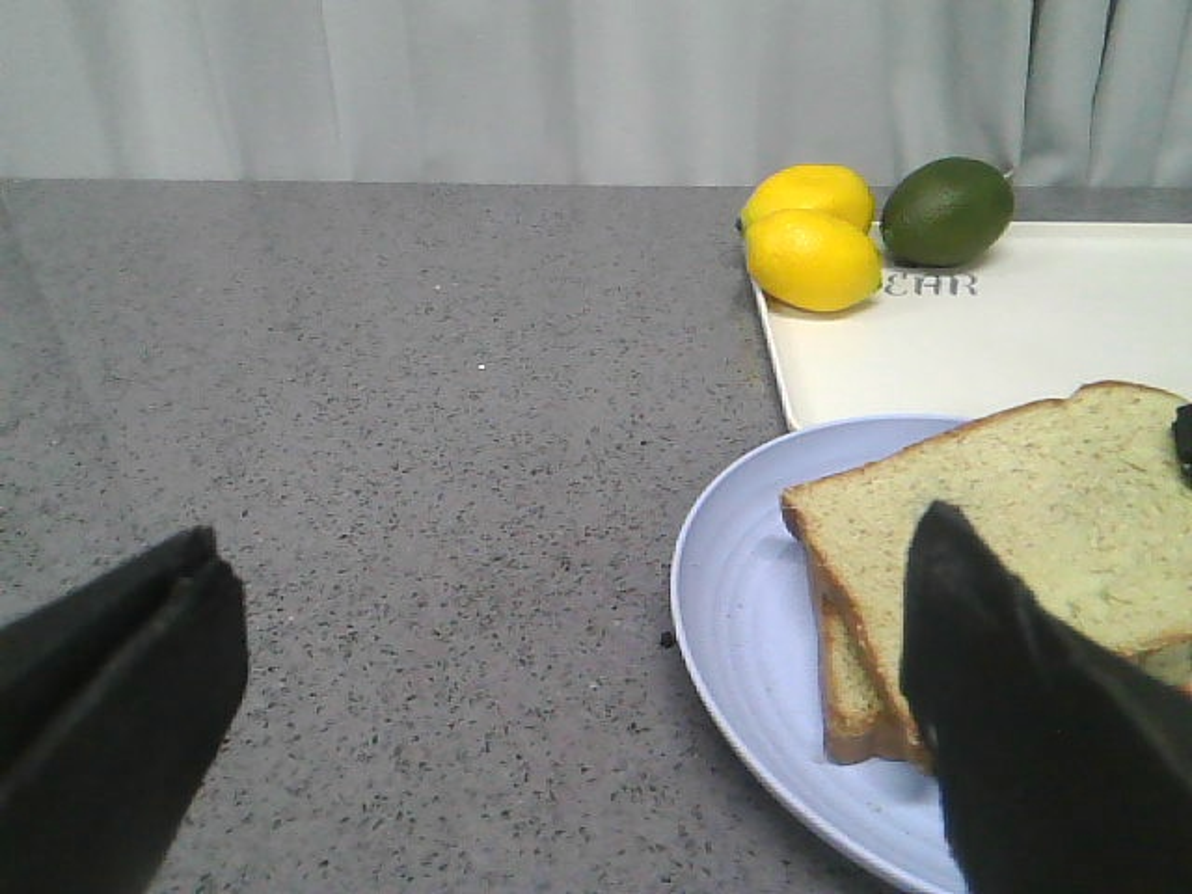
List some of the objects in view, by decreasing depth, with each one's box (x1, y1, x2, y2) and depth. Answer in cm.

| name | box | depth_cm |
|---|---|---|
| yellow lemon | [738, 164, 875, 233] | 55.8 |
| green avocado | [879, 156, 1015, 266] | 55.5 |
| white cutting board | [754, 222, 1192, 428] | 54.3 |
| yellow lemon | [745, 209, 881, 311] | 51.2 |
| light purple plate | [670, 415, 965, 894] | 33.3 |
| sandwich | [780, 382, 1192, 767] | 30.1 |

